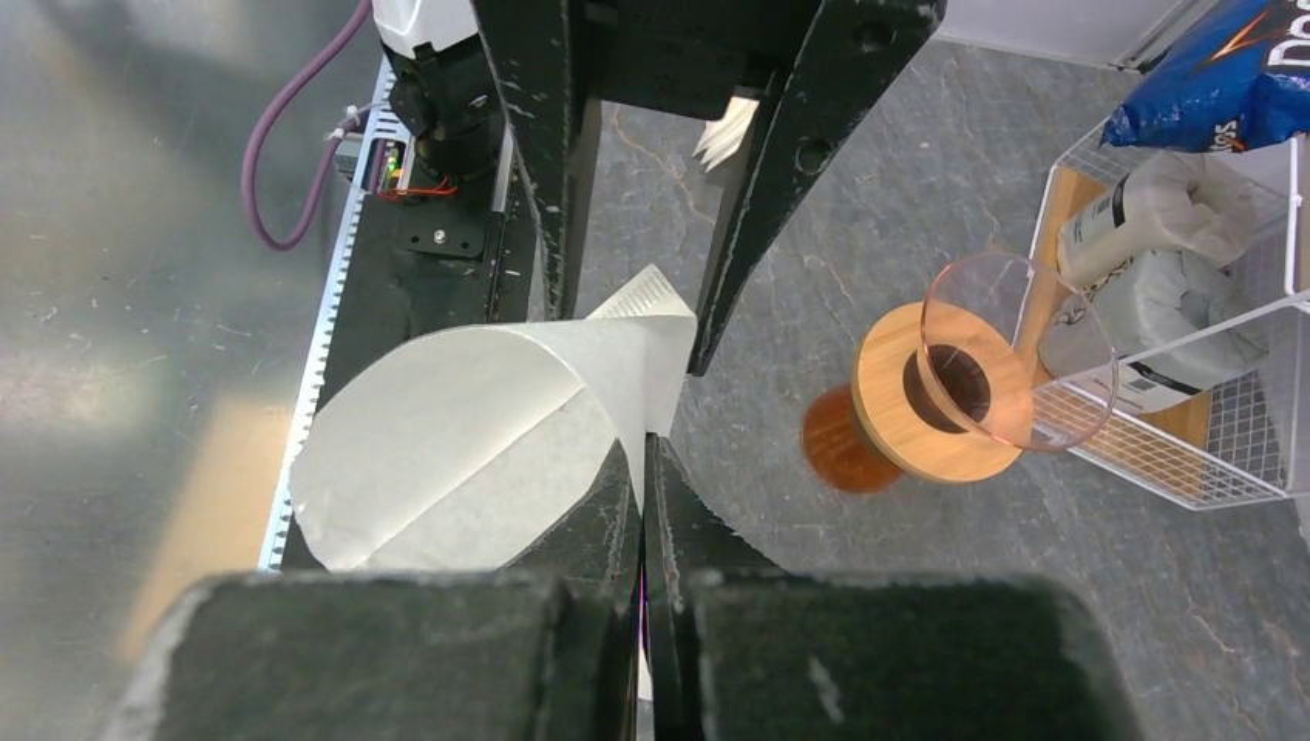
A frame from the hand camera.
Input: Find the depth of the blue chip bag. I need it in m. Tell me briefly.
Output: From where the picture was taken, the blue chip bag is about 0.412 metres away.
